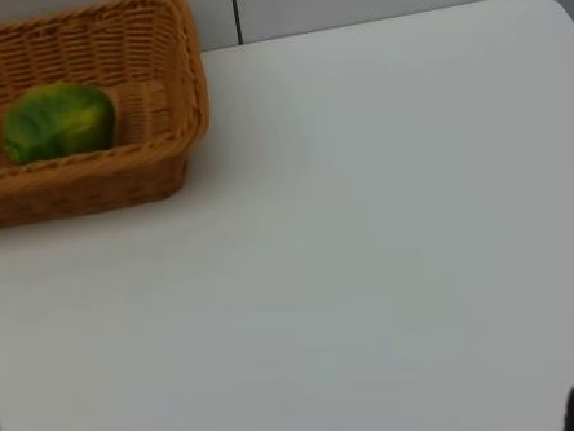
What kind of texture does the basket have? The basket has a woven, wicker-like texture.
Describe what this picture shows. A brown woven basket holding a rounded green object with some yellow on it sits near the corner of a mostly empty, plain white surface.
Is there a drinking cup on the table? No, there isn't one.
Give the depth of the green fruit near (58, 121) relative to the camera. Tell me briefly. Approximately 52.4 centimeters.
